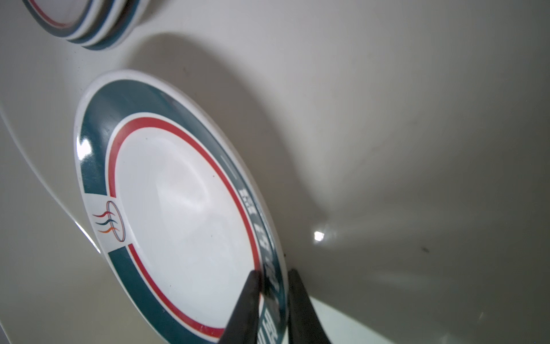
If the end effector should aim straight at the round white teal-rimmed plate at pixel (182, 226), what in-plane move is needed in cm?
5.4 left and 0.5 up
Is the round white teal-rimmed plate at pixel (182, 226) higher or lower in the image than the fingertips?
higher
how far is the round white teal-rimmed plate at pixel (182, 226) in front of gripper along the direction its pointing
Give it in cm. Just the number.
2.9
